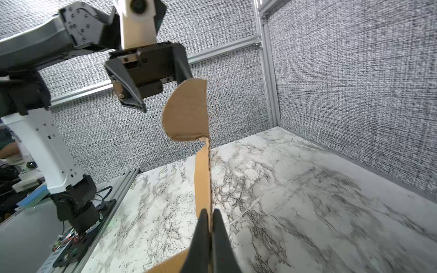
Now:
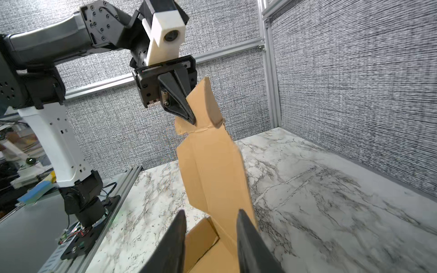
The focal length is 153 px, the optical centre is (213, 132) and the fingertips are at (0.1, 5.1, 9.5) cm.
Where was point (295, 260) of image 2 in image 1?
[289, 270]
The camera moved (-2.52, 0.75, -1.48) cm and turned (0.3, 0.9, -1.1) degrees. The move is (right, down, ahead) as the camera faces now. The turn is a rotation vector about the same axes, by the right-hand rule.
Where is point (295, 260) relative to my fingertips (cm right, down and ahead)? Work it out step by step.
Match in image 1: (289, 270)
Lens distortion: small
Corrected for the turn = (289, 270) rotated by (-0.3, -0.9, 1.1) degrees = (284, 272)
Shift in y = 272 - 260 = 12 px
Pixels from centre = 272 - 132 = 140 px
Depth = (focal length * move down - pixels from centre * move ahead) / shift = (153 * 0.75 - 140 * (-1.48)) / 12 = (114.75 - (-207.2)) / 12 = 321.95 / 12 = 26.8 cm
Right of the camera ≈ 14.5 cm
Down from the camera ≈ 21.0 cm
Offset = (right, down, depth) - fingertips = (14.5, 21.0, 26.8) - (0.1, 5.1, 9.5) = (14.4, 15.9, 17.3) cm
Between the fingers? no
